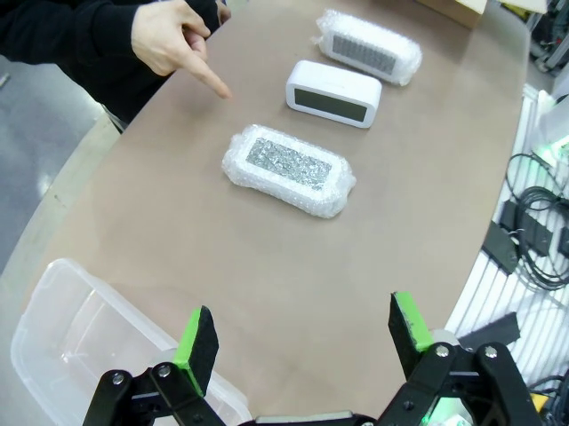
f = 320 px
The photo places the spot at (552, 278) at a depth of 0.523 metres.
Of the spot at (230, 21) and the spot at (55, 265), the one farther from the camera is the spot at (230, 21).
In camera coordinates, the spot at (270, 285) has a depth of 0.425 metres.
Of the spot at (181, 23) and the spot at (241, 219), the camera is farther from the spot at (241, 219).
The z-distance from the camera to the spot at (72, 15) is 0.356 metres.
